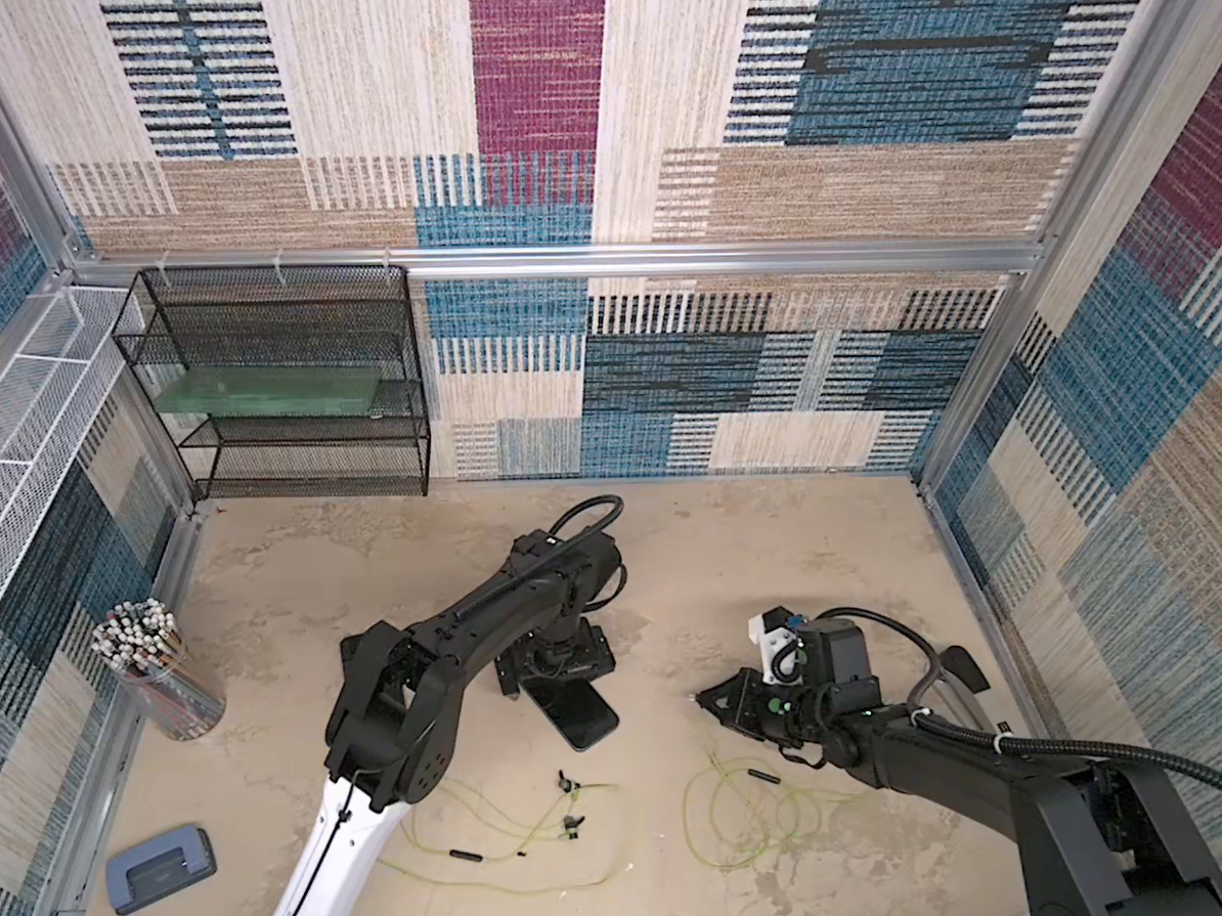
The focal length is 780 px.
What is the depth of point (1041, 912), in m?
0.48
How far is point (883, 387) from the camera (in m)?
1.15
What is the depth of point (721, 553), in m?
1.15
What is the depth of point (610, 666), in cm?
93.9
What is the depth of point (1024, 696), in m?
1.04
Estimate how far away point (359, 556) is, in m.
1.15
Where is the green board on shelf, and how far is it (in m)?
(213, 390), 0.996 m
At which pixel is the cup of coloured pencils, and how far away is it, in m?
(182, 698), 0.912 m
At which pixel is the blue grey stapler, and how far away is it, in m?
(177, 857), 0.848 m
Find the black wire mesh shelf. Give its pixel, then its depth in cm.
(289, 378), 110.2 cm
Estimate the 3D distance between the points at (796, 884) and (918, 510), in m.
0.64
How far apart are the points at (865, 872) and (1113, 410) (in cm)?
58.9
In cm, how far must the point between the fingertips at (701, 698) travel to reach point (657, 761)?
9.2
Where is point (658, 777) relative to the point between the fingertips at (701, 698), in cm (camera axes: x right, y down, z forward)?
-5.3, 9.3, -0.7
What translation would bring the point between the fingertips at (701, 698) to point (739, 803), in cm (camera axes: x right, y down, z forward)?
3.9, 11.9, -2.5
